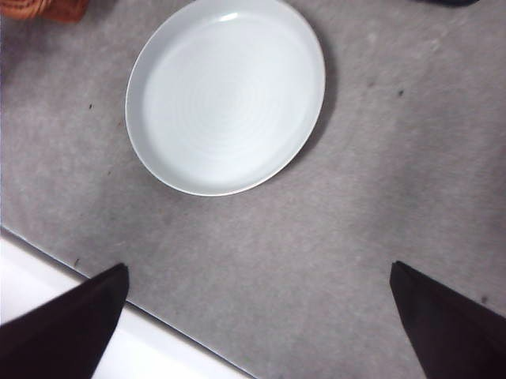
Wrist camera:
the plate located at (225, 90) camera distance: 0.328 m
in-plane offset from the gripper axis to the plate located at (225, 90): Left: 0.031 m, up: 0.038 m
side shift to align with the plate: Left: 0.031 m
